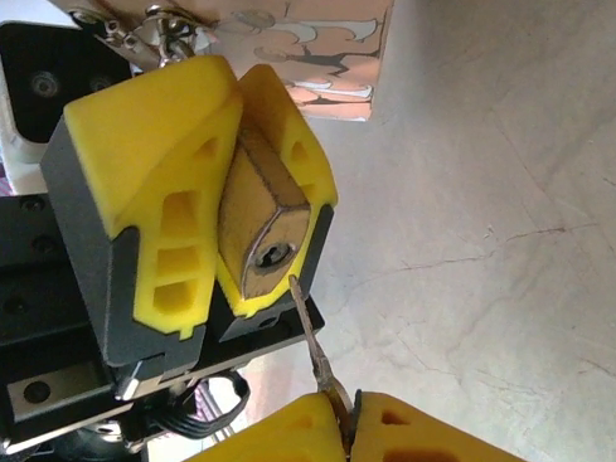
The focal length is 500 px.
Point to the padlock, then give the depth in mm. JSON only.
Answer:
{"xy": [263, 218], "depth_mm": 98}

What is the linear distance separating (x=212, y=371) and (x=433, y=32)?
17.8 centimetres

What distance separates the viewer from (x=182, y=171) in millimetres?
99

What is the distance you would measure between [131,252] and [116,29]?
2.65 inches

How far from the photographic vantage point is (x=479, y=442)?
7.0cm

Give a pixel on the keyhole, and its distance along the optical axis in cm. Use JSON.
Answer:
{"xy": [272, 256], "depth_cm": 10.7}

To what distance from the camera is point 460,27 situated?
0.210m

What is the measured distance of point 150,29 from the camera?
132mm

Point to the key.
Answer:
[321, 365]

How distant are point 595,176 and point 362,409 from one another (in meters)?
0.120

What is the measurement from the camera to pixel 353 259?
310 millimetres

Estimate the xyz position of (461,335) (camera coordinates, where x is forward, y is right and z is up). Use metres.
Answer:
(0.217, 0.069, -0.047)

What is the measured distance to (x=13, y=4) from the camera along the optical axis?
27.78 inches

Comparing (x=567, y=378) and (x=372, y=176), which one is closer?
(x=567, y=378)

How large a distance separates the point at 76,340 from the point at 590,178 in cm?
16.4

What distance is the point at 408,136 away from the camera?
24.8 cm

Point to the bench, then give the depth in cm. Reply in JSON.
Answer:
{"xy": [547, 186], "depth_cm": 17.1}

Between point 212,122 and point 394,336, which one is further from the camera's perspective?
point 394,336

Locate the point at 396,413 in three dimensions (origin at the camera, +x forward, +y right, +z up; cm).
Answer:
(8.0, 1.5, -3.0)

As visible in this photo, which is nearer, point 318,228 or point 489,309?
point 318,228

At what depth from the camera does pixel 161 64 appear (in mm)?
141
